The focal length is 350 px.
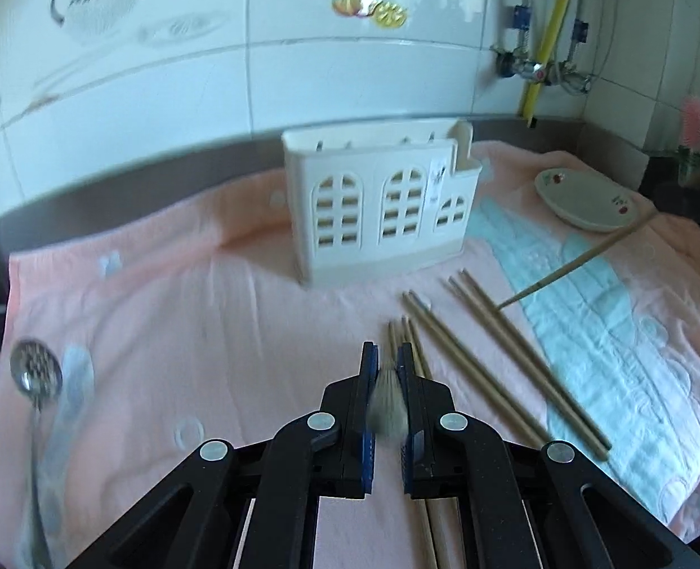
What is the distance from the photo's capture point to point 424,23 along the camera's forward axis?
35.1 centimetres

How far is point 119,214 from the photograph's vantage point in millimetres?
342

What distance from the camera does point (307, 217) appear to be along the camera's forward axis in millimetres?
295

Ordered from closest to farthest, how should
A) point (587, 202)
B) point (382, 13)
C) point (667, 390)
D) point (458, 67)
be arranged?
point (667, 390)
point (382, 13)
point (458, 67)
point (587, 202)

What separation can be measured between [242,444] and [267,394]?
47 mm

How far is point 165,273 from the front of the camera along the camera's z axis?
35.3 centimetres

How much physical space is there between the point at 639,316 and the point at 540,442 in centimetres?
22.7

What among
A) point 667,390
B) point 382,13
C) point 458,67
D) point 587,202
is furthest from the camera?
point 587,202

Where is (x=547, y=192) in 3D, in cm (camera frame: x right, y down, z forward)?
(31.7, -14.7, 48.2)

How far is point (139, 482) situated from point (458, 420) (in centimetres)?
24.6

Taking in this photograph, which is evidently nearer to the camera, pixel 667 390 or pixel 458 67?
pixel 667 390

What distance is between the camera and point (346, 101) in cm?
39.4

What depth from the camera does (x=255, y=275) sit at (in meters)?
0.358

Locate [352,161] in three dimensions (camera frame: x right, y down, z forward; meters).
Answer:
(0.001, -0.098, 0.266)

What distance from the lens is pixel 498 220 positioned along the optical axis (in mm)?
447

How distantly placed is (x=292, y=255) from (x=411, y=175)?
6.47 inches

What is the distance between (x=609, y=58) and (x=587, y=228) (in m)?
0.402

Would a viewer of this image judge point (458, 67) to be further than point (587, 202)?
No

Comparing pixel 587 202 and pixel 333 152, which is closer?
pixel 333 152

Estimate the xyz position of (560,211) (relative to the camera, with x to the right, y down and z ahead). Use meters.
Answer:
(0.299, -0.103, 0.422)

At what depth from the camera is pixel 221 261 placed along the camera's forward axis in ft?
1.226

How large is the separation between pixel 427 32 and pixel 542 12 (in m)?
0.240

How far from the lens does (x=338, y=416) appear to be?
8.0 cm
